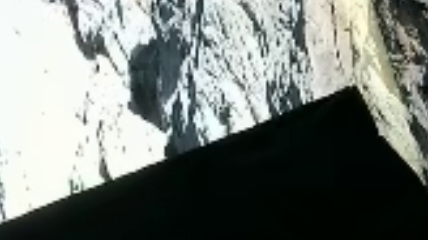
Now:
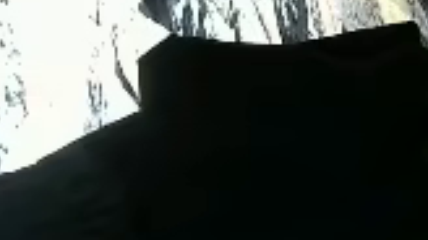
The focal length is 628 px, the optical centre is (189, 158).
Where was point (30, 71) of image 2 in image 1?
[11, 172]
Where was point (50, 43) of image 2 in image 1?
[34, 142]
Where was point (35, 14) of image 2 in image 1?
[19, 112]
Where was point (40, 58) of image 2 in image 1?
[22, 158]
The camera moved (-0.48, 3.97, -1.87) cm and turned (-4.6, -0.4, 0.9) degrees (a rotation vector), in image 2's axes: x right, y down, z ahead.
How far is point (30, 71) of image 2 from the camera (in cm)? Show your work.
In image 1: (11, 172)
Lens distortion: small
With the camera's turn undone = (11, 172) rotated by (4.6, 0.4, -0.9) degrees = (15, 124)
Shift in y = 124 − 71 = 53 px
Pixels from centre = 124 − 158 = -34 px
Depth = (focal length × move down − pixels from centre × move ahead) ÷ shift = (628 × 3.97 − (-34) × (-1.87)) ÷ 53 = (2493.16 − 63.58) ÷ 53 = 2429.58 ÷ 53 = 45.8 cm
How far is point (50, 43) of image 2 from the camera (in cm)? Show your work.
In image 1: (34, 142)
Lens distortion: small
With the camera's turn undone = (34, 142) rotated by (4.6, 0.4, -0.9) degrees = (37, 94)
Shift in y = 94 − 43 = 51 px
Pixels from centre = 94 − 158 = -64 px
Depth = (focal length × move down − pixels from centre × move ahead) ÷ shift = (628 × 3.97 − (-64) × (-1.87)) ÷ 51 = (2493.16 − 119.68) ÷ 51 = 2373.48 ÷ 51 = 46.5 cm
